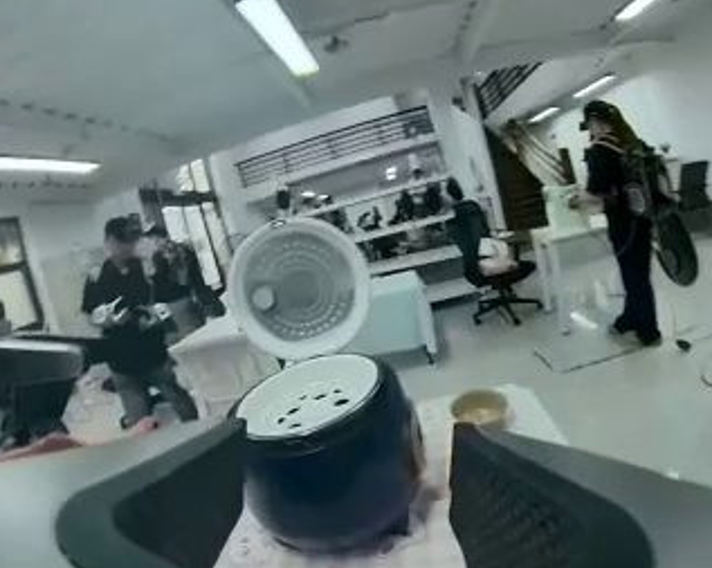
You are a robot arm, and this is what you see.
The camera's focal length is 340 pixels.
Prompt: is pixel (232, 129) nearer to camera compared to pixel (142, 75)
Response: no

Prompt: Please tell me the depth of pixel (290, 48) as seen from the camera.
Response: 2.04 m

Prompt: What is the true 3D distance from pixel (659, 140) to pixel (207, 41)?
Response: 5.27 m

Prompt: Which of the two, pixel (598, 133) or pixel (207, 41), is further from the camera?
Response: pixel (207, 41)

